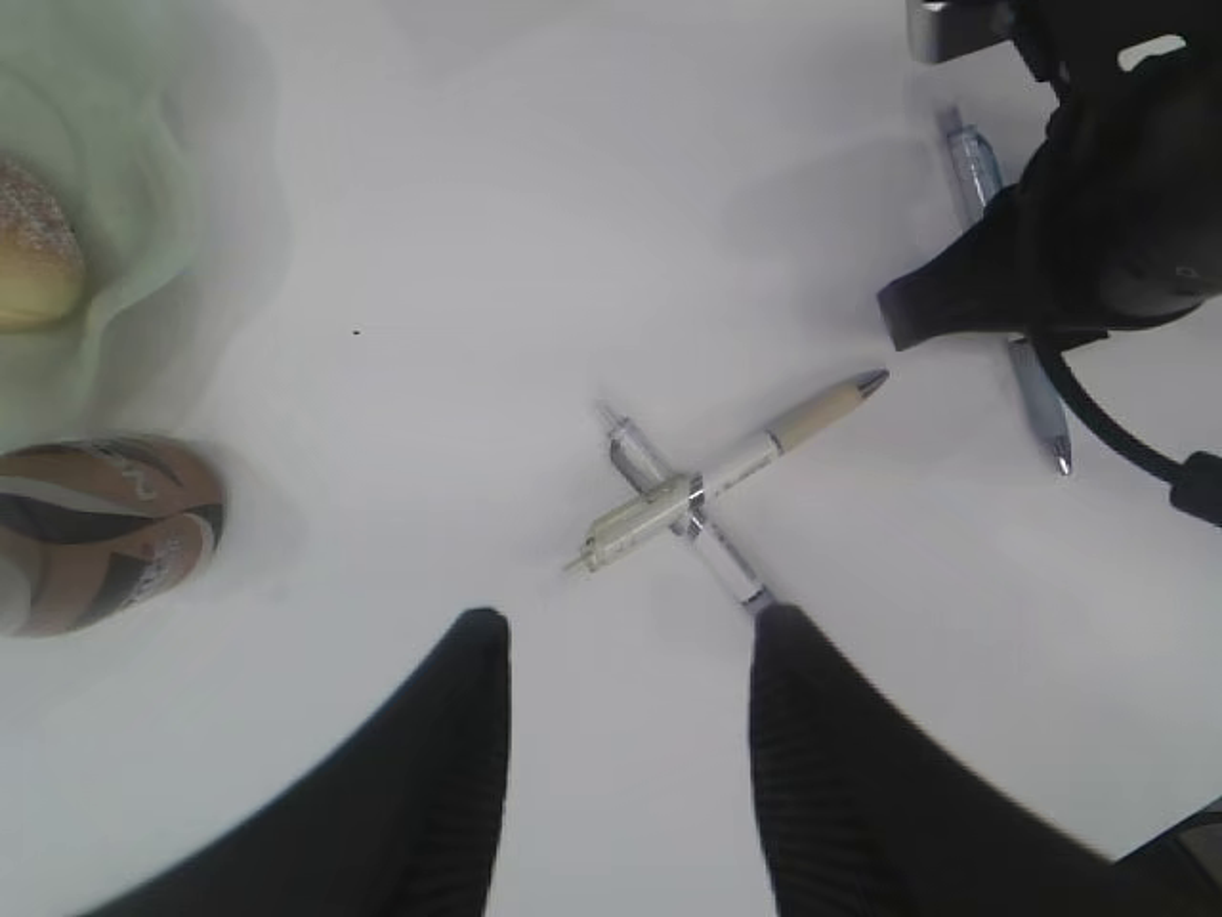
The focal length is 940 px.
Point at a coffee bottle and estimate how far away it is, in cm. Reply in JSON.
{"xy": [107, 520], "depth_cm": 27.1}
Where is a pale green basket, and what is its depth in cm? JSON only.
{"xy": [86, 65], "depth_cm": 34.3}
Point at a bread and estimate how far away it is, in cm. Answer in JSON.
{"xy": [41, 253], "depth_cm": 31.1}
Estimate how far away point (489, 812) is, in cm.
10.6
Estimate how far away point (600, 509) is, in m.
0.363
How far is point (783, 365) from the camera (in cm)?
36.5
